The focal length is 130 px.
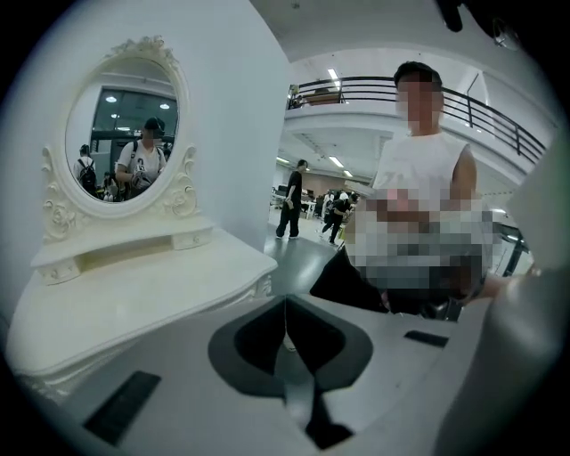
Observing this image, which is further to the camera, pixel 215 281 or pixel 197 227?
pixel 197 227

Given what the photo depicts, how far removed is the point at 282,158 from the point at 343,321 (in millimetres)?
4926

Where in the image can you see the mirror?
[125,142]

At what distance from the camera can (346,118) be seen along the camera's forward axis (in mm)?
2035

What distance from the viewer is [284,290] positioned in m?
1.50

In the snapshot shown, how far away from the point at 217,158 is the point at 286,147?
4.12m

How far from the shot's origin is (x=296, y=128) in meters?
2.74

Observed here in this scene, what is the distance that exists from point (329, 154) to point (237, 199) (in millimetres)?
4157

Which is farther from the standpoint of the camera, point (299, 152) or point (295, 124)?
point (299, 152)

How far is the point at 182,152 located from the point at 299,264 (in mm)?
1996

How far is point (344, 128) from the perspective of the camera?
2.21 meters

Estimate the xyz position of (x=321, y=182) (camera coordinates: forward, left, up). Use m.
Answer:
(4.845, -1.471, 1.784)

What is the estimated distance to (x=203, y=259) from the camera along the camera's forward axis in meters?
0.45

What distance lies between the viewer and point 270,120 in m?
0.73

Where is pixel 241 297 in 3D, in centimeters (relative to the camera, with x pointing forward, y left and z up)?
(37.2, 12.5, -20.5)

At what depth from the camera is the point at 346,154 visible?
364.5cm

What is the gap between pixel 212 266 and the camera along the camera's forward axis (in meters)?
0.43

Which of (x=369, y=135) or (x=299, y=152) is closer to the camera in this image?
(x=369, y=135)
